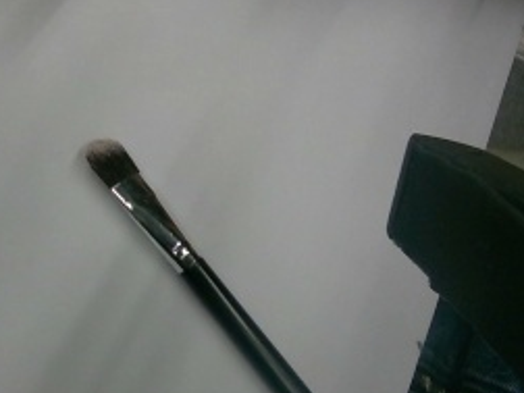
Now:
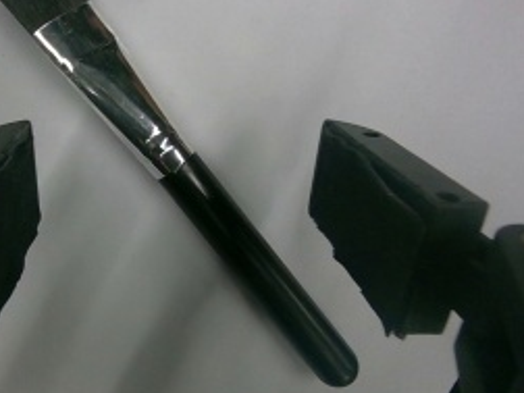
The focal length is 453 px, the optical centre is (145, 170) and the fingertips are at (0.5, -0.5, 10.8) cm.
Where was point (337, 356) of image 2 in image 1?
out of view
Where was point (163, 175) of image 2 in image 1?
[183, 270]
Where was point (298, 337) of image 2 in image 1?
[272, 381]
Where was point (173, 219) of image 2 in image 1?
[188, 301]
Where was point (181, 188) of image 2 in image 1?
[196, 280]
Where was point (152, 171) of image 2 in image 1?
[176, 268]
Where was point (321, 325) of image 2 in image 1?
[288, 373]
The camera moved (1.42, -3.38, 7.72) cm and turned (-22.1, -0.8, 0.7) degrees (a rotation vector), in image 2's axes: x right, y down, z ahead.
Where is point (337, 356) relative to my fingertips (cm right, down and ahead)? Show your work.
In image 1: out of view, so can't triangulate
Depth ≈ 12.1 cm
Right of the camera = (x - centre x) * depth / focal length = (337 - 145) * 12.1 / 453 = 5.1 cm
Down from the camera = (y - centre y) * depth / focal length = (356 - 170) * 12.1 / 453 = 5.0 cm
From the fingertips = (right, down, depth) - fingertips = (5.1, 5.0, 12.1) - (0.5, -0.5, 10.8) = (4.6, 5.5, 1.3) cm
If I closed now, would that point be between the fingertips? no
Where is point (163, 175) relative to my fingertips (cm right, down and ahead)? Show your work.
In image 1: (183, 270)
Lens distortion: small
With the camera's turn undone = (183, 270) rotated by (22.1, 0.8, -0.7) degrees = (189, 92)
Disparity in y = 92 - 175 = -83 px
Pixels from centre = 92 - 170 = -78 px
Depth = (focal length * move down - pixels from centre * move ahead) / disparity = (453 * (-3.38) - (-78) * 7.72) / (-83) = (-1531.14 - (-602.16)) / (-83) = -928.98 / (-83) = 11.2 cm
Right of the camera = (x - centre x) * depth / focal length = (163 - 145) * 11.2 / 453 = 0.4 cm
Down from the camera = (y - centre y) * depth / focal length = (175 - 170) * 11.2 / 453 = 0.1 cm
From the fingertips = (right, down, depth) - fingertips = (0.4, 0.1, 11.2) - (0.5, -0.5, 10.8) = (-0.1, 0.6, 0.4) cm
If I closed now, would that point be between the fingertips? yes
